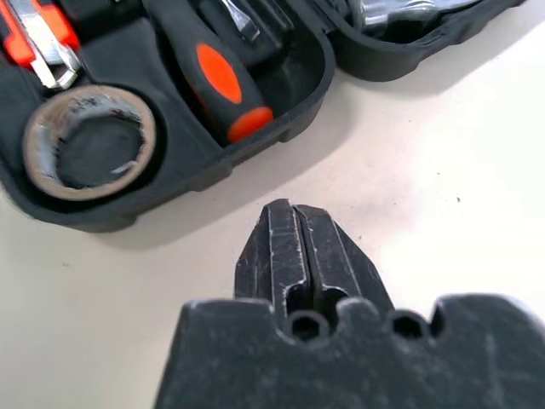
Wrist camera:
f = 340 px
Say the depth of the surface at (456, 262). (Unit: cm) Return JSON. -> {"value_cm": 14.3}
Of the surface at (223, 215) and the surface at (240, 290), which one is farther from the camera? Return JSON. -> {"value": "surface at (223, 215)"}
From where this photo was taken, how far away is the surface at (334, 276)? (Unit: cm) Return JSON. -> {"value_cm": 6.6}
